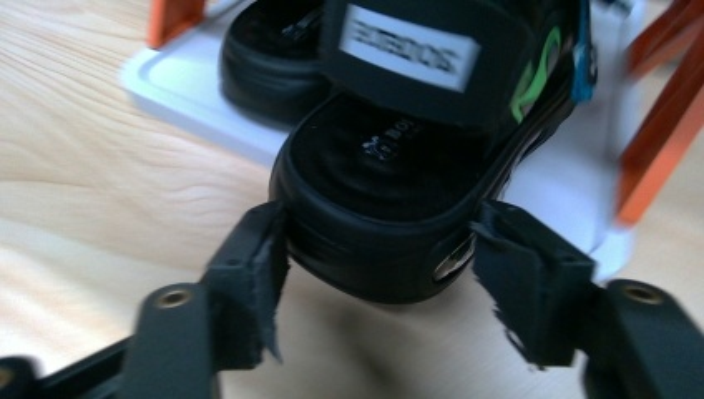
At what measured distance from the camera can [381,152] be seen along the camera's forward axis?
0.319 ft

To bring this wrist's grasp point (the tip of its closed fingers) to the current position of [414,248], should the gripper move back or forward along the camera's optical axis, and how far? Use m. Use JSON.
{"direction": "back", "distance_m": 0.028}

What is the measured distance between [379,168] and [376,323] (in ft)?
0.19

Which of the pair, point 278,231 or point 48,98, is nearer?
point 278,231

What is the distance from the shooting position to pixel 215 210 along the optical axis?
0.487 ft

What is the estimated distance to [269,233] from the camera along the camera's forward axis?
0.267 feet

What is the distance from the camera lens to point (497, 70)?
3.12 inches

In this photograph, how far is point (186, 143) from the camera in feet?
0.56

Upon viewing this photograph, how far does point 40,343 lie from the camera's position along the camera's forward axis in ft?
0.38

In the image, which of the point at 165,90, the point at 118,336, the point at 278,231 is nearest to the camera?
the point at 278,231

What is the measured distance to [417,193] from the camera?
9.0 centimetres

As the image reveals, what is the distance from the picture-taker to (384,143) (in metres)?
0.10

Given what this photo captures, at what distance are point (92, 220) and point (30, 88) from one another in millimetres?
102

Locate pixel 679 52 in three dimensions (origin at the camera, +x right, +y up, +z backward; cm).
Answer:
(14.4, 6.5, -15.7)

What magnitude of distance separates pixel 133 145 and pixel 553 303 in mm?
177

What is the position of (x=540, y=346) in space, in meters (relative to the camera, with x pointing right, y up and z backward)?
(0.039, -0.030, -0.073)

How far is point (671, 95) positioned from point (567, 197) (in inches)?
2.08

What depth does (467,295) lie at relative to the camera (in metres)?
0.13

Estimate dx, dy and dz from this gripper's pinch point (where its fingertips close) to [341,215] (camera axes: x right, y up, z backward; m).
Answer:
(-0.011, 0.005, 0.026)

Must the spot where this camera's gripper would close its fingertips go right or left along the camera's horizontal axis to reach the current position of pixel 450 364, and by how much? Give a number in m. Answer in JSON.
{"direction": "right", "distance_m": 0.024}

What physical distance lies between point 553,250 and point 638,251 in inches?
4.19

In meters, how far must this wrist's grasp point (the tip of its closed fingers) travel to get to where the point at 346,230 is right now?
0.03

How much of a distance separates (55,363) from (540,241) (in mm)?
145

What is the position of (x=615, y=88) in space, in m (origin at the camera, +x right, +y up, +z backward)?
(0.139, 0.059, -0.188)

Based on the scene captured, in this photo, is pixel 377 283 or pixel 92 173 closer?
pixel 377 283

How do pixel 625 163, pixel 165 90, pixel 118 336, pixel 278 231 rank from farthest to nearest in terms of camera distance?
pixel 165 90
pixel 625 163
pixel 118 336
pixel 278 231

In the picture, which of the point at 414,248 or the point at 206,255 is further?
the point at 206,255
